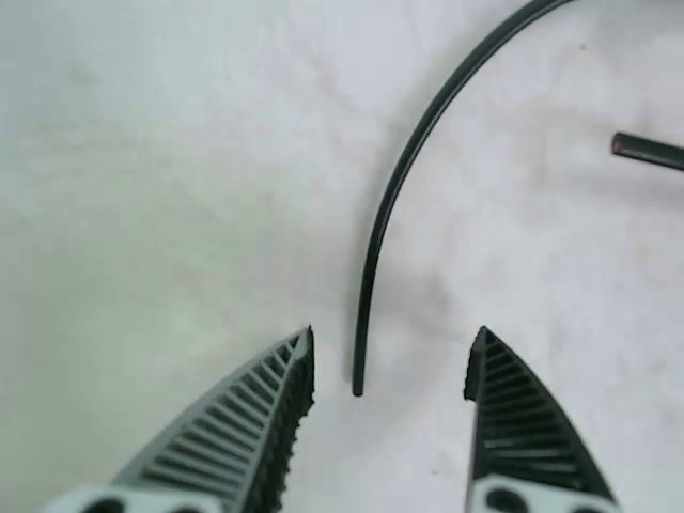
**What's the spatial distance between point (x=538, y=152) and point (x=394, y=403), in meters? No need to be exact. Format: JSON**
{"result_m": 0.08}

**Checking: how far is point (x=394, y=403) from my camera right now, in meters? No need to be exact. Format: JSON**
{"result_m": 0.14}

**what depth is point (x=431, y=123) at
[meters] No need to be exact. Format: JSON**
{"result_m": 0.11}

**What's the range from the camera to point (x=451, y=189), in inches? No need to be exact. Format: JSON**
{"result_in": 5}

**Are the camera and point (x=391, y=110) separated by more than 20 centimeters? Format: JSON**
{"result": false}

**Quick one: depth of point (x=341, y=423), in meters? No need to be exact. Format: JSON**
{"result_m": 0.14}

